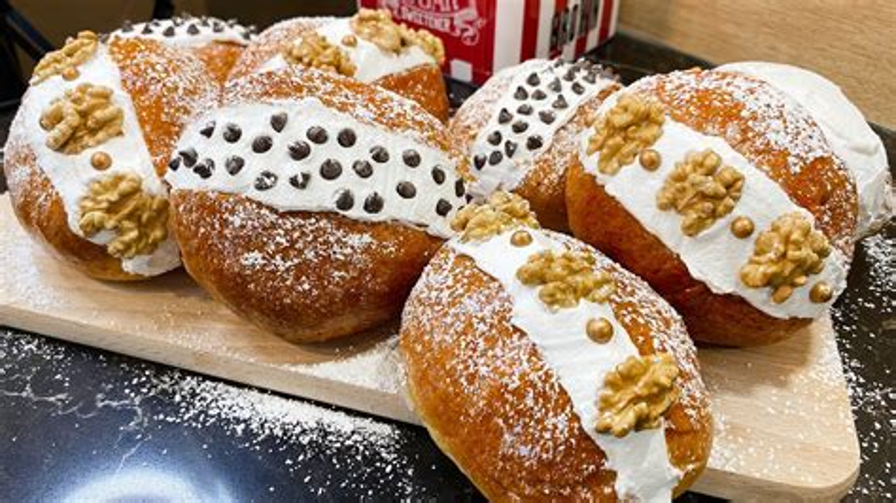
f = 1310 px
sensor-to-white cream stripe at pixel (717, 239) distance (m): 0.40
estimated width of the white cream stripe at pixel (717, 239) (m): 0.04
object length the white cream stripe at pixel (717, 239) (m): 0.09
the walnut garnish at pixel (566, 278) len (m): 0.03
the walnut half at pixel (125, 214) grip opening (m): 0.02
